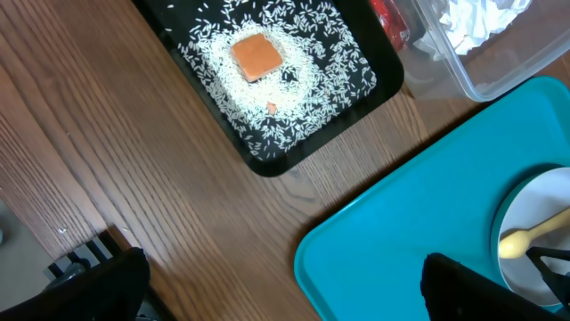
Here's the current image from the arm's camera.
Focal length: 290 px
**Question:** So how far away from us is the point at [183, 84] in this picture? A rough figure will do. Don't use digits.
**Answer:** Thirty centimetres.

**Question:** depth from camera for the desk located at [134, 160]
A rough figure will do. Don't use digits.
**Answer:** Thirty centimetres.

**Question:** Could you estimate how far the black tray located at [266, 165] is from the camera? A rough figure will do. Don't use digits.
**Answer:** Thirty-two centimetres.

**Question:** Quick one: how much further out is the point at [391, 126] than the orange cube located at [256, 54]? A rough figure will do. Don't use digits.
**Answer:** Six centimetres.

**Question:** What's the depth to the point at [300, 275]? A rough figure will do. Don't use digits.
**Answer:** Thirty-three centimetres.

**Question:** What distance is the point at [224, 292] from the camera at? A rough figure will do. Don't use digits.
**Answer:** Thirty-three centimetres.

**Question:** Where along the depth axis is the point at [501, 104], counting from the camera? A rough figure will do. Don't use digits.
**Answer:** Thirty-six centimetres.

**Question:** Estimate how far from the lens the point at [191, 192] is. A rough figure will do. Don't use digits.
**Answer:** Thirty-one centimetres.

